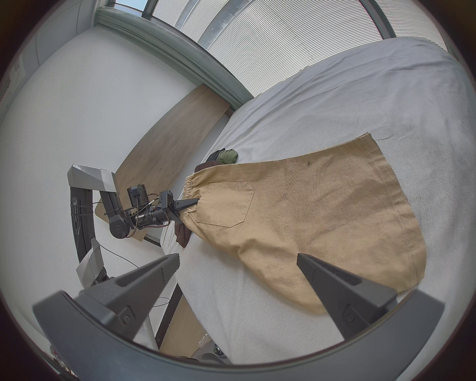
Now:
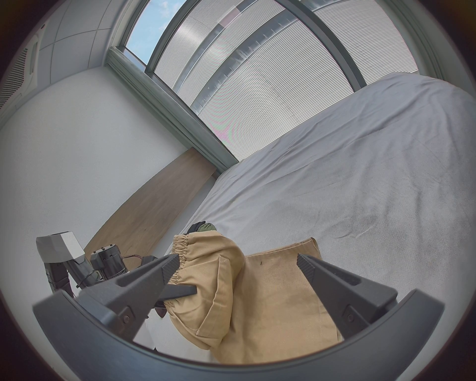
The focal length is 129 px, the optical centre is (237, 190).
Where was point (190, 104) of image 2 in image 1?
[197, 40]
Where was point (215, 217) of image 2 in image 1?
[235, 144]
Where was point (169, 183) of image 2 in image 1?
[182, 120]
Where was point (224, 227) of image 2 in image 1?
[248, 149]
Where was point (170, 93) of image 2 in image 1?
[174, 30]
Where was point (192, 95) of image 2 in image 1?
[197, 31]
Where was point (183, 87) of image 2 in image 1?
[186, 24]
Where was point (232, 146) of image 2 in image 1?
[247, 80]
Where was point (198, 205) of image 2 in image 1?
[213, 142]
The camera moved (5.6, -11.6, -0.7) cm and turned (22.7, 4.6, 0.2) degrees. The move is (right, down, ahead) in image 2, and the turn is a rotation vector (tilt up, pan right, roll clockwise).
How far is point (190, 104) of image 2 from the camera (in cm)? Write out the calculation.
Match in image 1: (197, 40)
Lens distortion: too large to triangulate
Depth by eye ≈ 122.2 cm
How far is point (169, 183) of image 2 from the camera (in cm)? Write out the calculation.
Match in image 1: (182, 120)
Lens distortion: too large to triangulate
Depth by eye ≈ 107.7 cm
